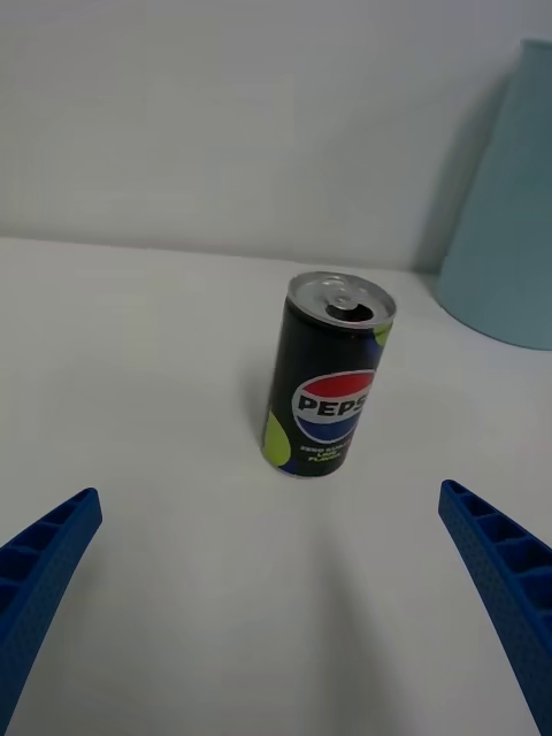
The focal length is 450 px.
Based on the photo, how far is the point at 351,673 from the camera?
0.579 feet

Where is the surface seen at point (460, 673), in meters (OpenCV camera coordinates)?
(0.076, 0.123, 0.181)

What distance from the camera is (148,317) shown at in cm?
37.1

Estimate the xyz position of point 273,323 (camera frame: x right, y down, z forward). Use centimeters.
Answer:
(-0.1, -4.0, 38.9)

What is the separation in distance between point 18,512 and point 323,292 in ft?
0.59

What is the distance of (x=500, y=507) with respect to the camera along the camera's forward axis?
255 millimetres

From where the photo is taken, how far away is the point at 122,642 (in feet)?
0.57

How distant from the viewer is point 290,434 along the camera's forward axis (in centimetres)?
23.8

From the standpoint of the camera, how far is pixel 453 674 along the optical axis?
0.593ft

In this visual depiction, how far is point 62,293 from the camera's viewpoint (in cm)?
38.5

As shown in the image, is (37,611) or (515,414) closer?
(37,611)

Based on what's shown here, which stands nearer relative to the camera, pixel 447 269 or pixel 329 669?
pixel 329 669

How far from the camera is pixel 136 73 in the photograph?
1.278 feet

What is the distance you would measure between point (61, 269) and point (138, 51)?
20.0cm

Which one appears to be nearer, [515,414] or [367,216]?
[515,414]

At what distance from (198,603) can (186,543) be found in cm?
2.9

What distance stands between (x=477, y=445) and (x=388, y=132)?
313 mm
